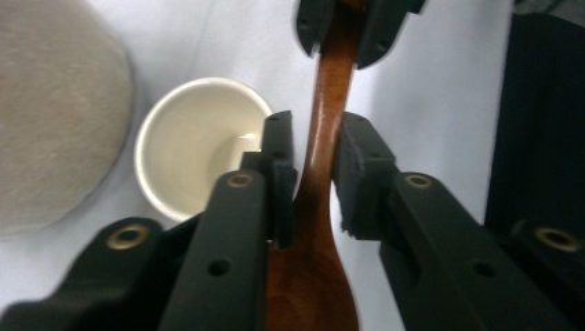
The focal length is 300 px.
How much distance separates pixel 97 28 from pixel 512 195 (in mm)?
256

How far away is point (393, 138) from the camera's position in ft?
0.603

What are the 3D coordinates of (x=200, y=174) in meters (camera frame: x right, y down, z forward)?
(-0.054, 0.005, 0.177)

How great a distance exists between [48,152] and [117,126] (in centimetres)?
4.5

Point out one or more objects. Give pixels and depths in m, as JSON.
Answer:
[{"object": "wooden spoon", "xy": [324, 138], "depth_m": 0.095}, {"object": "white paper cup", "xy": [196, 142], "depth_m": 0.164}]

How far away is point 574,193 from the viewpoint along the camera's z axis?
16.5 centimetres

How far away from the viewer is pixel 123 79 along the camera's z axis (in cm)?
18.4

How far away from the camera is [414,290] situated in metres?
0.064

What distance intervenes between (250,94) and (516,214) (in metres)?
0.160

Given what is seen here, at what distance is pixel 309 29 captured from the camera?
96 millimetres

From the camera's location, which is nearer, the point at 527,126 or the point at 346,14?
the point at 346,14

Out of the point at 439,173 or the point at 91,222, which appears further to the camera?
the point at 91,222

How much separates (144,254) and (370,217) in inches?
2.21

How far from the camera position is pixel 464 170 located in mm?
175

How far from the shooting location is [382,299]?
0.167 metres

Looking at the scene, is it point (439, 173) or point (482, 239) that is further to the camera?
point (439, 173)

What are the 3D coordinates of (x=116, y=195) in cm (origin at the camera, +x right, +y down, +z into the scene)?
(-11.9, 2.0, 20.1)

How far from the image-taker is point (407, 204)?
65mm
